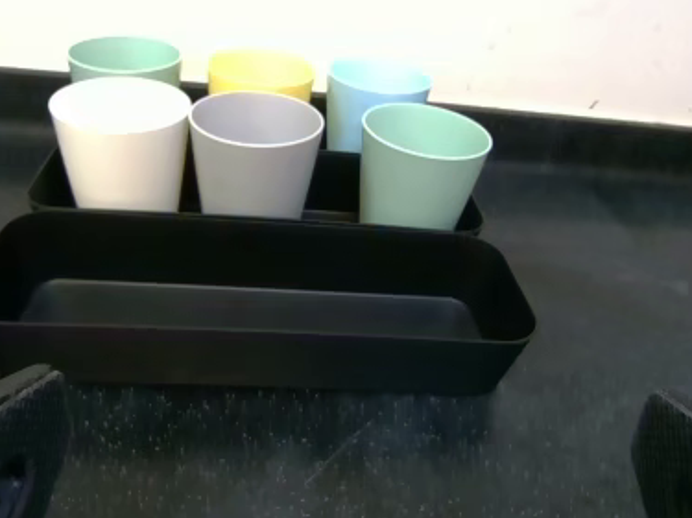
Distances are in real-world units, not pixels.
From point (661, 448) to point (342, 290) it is 10.5 in.
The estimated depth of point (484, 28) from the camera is 18.7 in.
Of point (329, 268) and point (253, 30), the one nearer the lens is point (329, 268).
